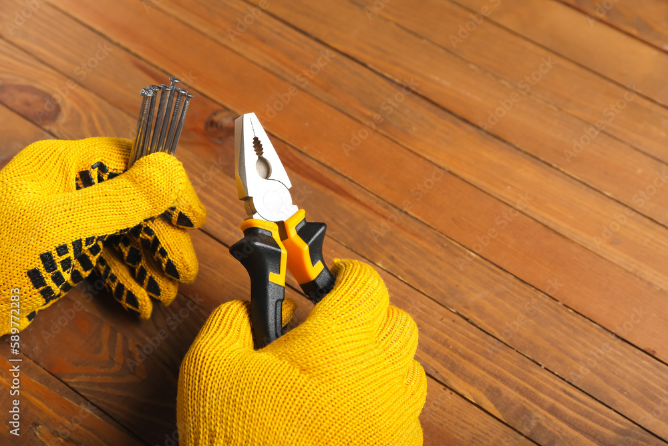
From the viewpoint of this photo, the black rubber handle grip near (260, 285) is 37.0 centimeters away.
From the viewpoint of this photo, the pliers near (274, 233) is 37.7 centimeters away.
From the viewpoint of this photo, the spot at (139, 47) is 52.7 centimeters away.
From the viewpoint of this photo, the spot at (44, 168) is 37.1 centimeters away.
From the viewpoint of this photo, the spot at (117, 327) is 44.0 centimeters away.
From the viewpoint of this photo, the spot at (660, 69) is 56.2 centimeters away.
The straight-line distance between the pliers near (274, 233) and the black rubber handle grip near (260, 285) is 3.0 centimeters.
